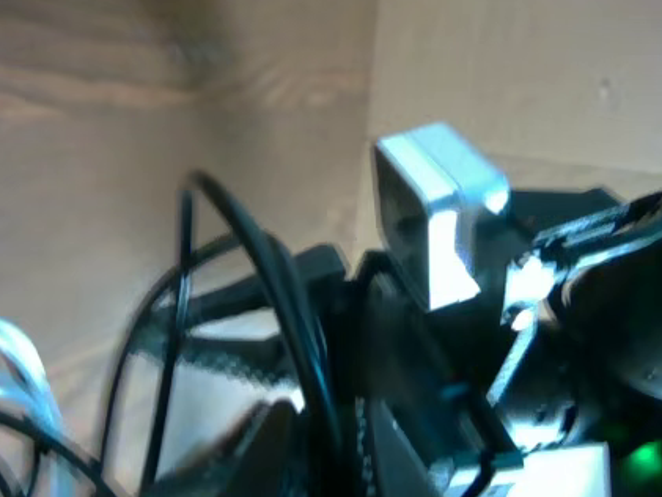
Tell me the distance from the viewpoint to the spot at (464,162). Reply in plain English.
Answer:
I'd say 0.137 m.
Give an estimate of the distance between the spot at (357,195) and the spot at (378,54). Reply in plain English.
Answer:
It's about 0.247 m.
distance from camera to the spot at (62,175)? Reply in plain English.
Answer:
0.318 m from the camera.
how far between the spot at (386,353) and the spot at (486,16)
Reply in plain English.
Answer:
Somewhere around 0.765 m.
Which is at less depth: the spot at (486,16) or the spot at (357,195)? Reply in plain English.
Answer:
The spot at (486,16) is nearer.
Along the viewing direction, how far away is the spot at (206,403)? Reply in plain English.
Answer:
The spot at (206,403) sits about 0.554 m away.
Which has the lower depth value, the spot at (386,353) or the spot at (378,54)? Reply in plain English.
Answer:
Going with the spot at (386,353).
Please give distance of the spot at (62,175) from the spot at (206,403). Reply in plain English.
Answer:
My estimate is 0.320 m.
